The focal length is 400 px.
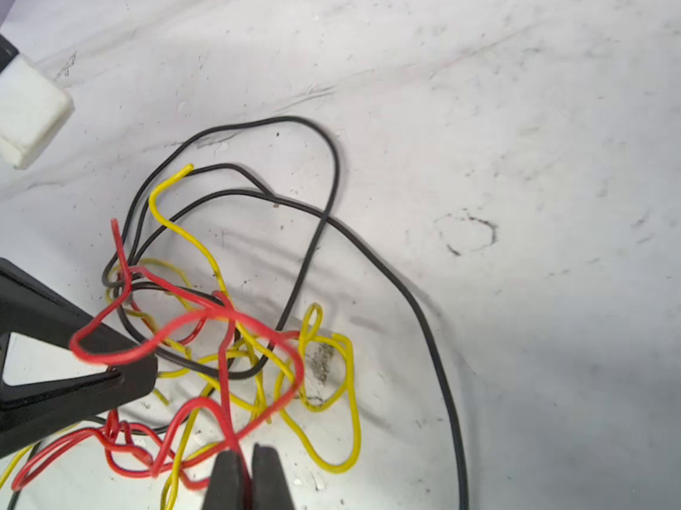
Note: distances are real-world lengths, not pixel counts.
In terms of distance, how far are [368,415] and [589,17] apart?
197 millimetres

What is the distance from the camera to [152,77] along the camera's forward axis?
0.934ft

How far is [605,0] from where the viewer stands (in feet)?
0.70

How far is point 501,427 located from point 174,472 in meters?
0.15

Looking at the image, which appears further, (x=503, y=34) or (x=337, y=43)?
(x=337, y=43)

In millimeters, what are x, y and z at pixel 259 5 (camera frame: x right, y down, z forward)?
(-58, -167, 273)

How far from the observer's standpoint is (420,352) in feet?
0.62

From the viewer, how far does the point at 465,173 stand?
205 mm

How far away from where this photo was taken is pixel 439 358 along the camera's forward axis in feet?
0.61

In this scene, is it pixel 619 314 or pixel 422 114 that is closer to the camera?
pixel 619 314

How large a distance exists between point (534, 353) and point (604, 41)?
5.27 inches

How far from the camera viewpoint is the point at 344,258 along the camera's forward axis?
8.17 inches

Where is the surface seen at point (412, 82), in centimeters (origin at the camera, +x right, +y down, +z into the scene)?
(3.5, -8.6, 22.5)

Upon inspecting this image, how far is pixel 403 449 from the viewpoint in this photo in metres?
0.18

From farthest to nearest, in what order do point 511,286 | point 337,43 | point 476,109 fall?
1. point 337,43
2. point 476,109
3. point 511,286

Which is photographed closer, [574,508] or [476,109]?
[574,508]

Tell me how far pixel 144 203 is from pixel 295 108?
0.388 ft

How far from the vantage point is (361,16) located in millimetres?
246

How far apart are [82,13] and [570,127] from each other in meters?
0.41

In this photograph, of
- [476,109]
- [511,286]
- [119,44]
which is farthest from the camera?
[119,44]

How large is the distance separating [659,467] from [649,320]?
1.79 inches

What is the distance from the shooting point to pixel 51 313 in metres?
0.13

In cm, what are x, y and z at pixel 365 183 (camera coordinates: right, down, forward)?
(1.0, -3.5, 21.6)
